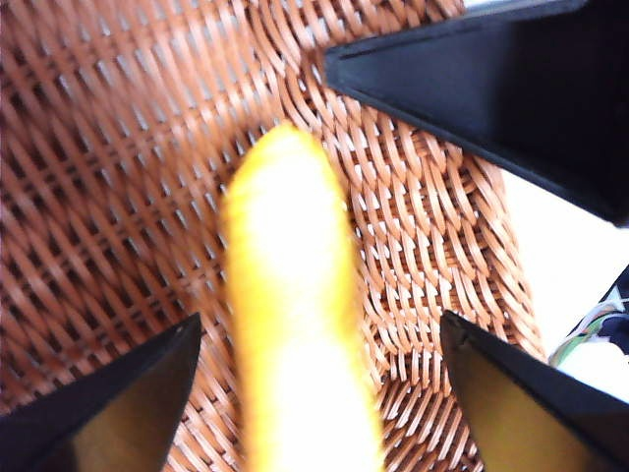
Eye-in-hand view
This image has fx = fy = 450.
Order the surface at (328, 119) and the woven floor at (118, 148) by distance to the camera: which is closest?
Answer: The woven floor at (118, 148).
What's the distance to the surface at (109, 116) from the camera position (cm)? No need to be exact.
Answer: 12 cm.
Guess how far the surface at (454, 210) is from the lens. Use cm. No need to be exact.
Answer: 15 cm.
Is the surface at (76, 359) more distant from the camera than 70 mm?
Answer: Yes.
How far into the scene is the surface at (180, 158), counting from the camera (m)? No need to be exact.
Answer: 0.13 m.
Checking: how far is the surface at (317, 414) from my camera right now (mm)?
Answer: 125 mm.
